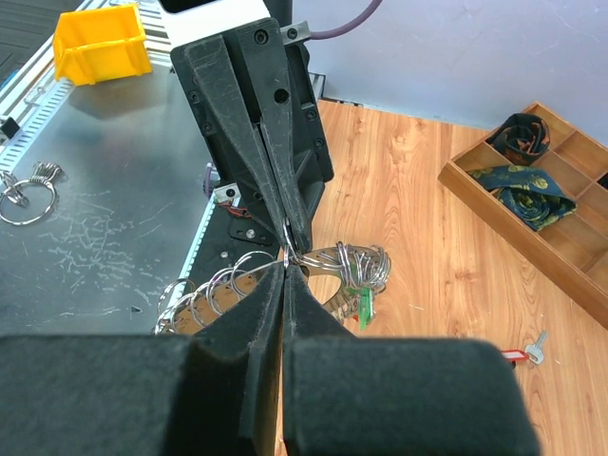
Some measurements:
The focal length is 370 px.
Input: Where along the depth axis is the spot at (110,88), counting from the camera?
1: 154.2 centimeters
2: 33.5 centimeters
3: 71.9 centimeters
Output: 3
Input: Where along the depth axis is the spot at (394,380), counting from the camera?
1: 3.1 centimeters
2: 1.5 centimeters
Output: 1
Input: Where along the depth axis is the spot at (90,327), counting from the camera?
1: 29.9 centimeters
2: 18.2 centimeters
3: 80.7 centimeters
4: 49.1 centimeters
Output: 4
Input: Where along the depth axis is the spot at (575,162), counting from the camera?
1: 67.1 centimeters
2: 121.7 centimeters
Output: 1
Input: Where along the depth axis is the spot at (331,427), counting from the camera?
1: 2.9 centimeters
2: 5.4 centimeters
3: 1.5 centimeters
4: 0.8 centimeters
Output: 1
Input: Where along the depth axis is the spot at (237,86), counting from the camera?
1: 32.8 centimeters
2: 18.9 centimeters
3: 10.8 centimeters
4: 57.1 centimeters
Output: 2
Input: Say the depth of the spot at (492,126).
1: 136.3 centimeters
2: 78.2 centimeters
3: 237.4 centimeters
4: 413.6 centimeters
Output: 2
